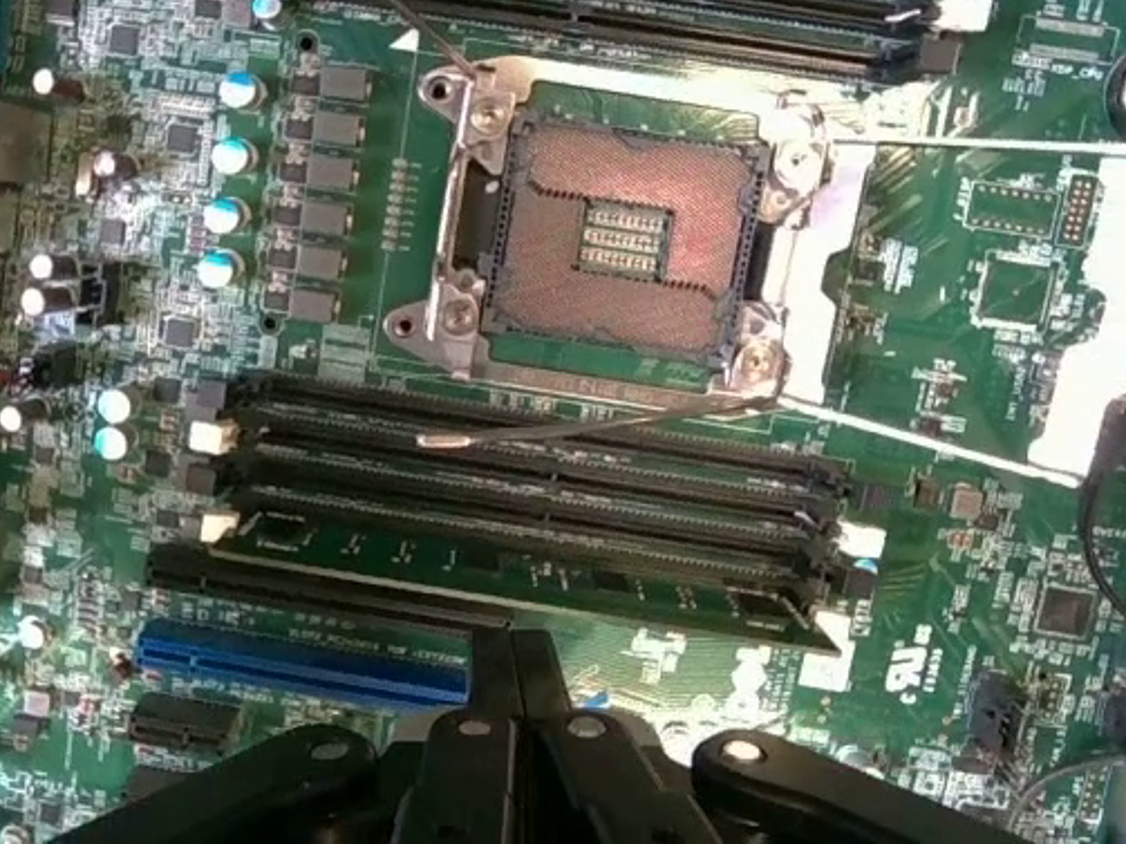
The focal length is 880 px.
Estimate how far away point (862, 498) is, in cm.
19.4
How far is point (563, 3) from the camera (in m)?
0.199
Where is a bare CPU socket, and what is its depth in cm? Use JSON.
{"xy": [616, 229], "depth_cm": 20.8}
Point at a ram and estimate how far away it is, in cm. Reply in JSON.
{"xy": [571, 567], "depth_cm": 20.9}
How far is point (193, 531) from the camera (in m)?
0.221
